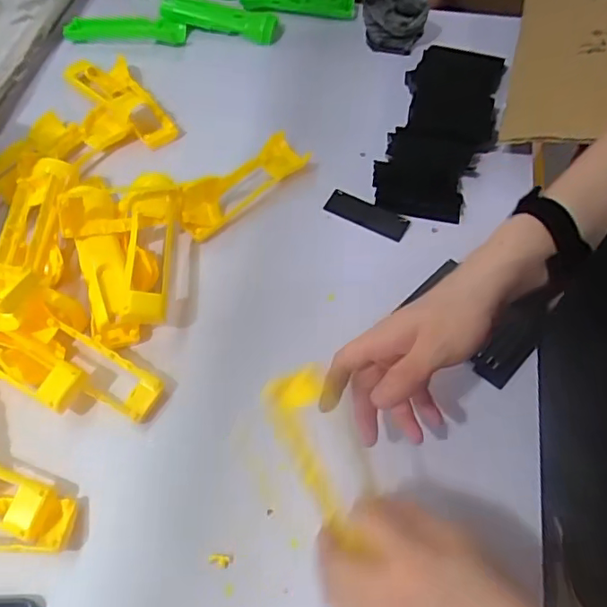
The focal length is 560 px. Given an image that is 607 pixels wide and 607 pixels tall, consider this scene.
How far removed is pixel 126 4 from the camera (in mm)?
826

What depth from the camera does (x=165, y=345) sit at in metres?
0.526

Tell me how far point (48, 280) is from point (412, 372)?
0.391 m

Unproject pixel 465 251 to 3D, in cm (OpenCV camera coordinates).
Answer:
(16.9, -5.4, 58.2)

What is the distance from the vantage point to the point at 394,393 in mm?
363

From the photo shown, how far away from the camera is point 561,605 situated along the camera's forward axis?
0.407m

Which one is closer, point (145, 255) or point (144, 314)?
point (144, 314)

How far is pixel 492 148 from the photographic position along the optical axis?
0.636 m

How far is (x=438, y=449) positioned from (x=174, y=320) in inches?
10.70

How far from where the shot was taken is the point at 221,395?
51.1 centimetres

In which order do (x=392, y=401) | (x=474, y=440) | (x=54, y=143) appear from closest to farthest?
1. (x=392, y=401)
2. (x=474, y=440)
3. (x=54, y=143)

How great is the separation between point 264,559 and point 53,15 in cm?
71.4

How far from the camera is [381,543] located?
34.0 centimetres

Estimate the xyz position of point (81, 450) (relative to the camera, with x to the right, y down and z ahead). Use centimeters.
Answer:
(-19.2, 12.7, 47.9)

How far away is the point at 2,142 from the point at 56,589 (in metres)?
0.511

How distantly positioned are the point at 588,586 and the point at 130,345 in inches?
16.22

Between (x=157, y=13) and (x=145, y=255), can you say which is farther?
(x=157, y=13)

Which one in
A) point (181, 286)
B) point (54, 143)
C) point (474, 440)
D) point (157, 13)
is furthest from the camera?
point (157, 13)

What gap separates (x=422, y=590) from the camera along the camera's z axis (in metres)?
0.323

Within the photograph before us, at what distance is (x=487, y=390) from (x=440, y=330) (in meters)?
0.156

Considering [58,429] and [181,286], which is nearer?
[58,429]

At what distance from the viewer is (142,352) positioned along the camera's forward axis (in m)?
0.518

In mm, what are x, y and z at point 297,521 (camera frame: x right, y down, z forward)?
(-5, 173, 445)
